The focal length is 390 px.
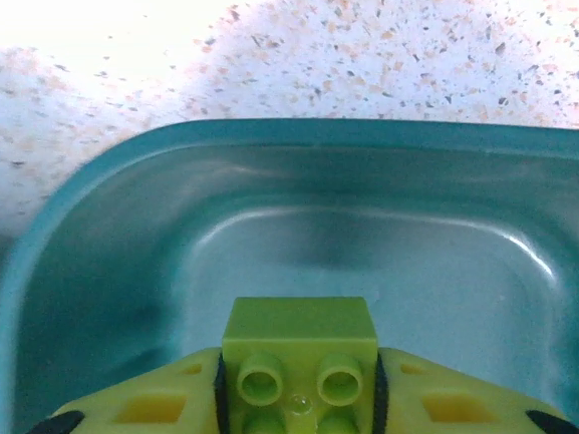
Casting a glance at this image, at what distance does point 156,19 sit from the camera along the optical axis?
15.1 cm

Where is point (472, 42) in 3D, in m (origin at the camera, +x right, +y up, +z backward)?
(0.063, 0.060, -0.135)

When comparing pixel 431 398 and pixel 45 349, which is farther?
pixel 45 349

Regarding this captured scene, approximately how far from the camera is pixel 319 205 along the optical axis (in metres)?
0.14

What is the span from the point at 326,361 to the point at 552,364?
9.2cm

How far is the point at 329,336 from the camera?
82mm

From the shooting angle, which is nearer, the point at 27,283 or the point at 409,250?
the point at 27,283

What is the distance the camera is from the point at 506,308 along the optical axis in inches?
5.07

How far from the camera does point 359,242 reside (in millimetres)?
135

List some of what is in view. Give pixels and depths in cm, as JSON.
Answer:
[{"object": "green brick", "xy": [299, 364], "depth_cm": 8.3}]

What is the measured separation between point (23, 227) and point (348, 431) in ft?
0.49

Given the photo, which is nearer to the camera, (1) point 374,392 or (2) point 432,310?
(1) point 374,392

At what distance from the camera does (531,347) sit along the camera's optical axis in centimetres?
12.8

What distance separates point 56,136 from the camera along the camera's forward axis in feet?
0.51

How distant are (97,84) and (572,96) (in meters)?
0.17

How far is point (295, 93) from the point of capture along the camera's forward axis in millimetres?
143

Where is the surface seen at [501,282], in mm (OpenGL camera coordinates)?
(71, -22, -129)

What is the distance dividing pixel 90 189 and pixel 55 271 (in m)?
0.02
